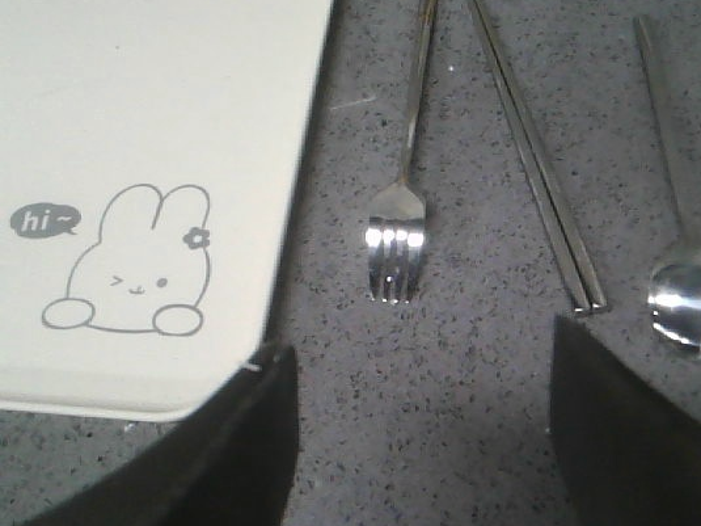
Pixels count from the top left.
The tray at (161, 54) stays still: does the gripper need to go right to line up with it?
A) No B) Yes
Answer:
A
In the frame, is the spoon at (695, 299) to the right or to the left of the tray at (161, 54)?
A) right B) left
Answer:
A
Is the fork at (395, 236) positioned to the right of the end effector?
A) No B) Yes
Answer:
A
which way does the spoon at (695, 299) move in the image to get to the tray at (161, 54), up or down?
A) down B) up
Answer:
B
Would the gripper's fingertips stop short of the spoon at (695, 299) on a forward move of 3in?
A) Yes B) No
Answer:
A
